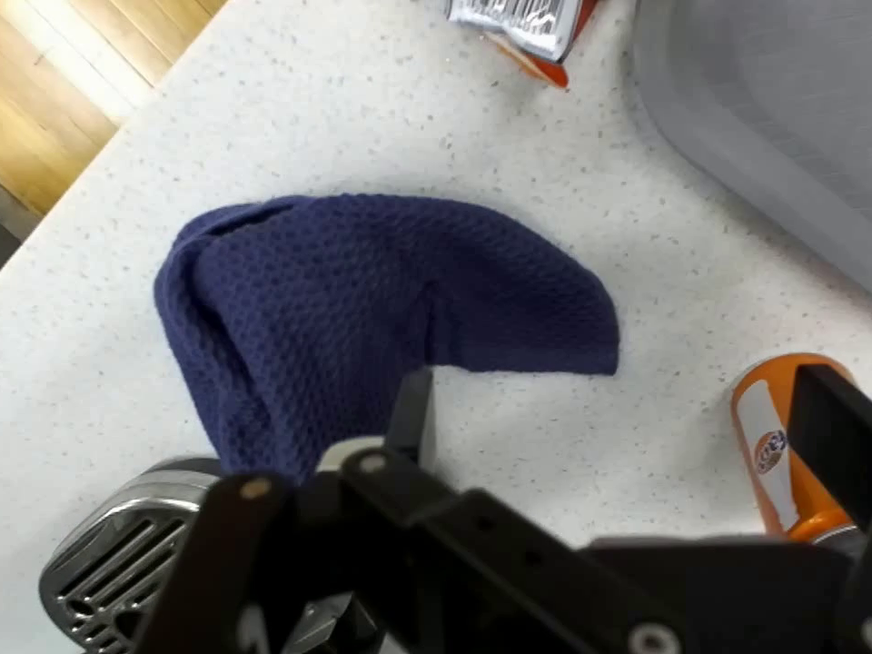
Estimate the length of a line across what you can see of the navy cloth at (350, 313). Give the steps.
Actual span ≈ 16.3 cm
Endpoints: (182, 372), (550, 243)
Apparent span = √((550 - 182)² + (372 - 243)²) = 390 px
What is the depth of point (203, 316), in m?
0.254
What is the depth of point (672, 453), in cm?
34.6
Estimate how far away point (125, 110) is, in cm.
120.3
